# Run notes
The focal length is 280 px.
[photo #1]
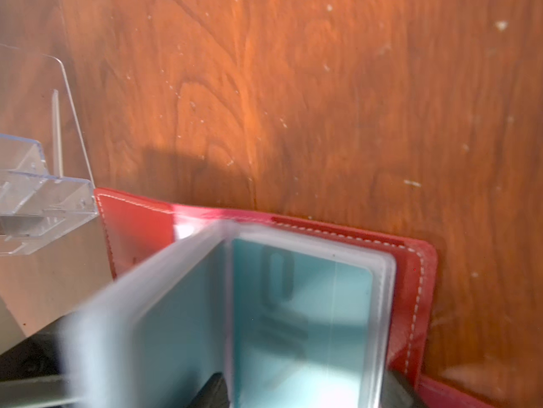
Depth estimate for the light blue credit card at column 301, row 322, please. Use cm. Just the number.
10.2
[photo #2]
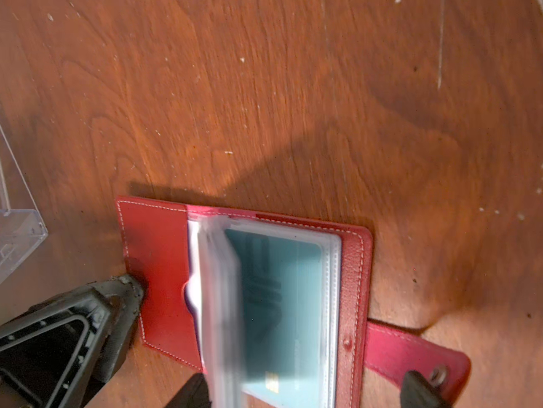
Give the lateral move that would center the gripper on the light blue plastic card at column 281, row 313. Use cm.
1.0 left
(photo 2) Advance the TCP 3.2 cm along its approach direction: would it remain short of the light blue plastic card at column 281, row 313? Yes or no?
yes
